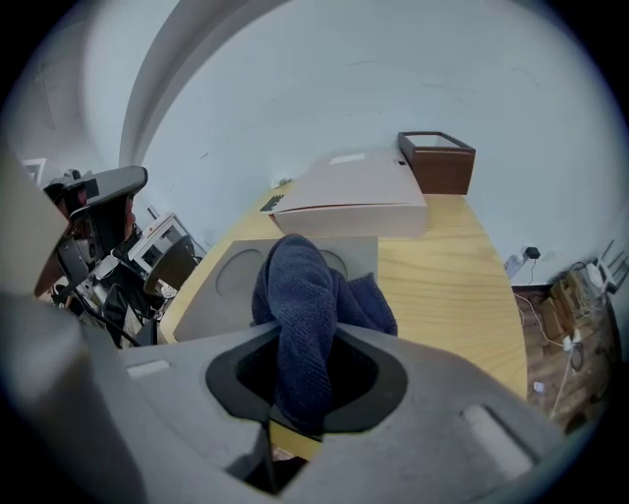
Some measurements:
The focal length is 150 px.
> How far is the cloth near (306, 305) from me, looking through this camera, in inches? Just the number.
3.4
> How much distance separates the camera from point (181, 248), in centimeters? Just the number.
83.0
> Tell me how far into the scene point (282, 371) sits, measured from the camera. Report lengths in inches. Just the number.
2.8
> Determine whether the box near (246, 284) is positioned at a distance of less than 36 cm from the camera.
Yes.
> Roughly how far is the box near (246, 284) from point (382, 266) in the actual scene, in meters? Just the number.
0.178
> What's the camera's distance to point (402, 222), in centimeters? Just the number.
18.6
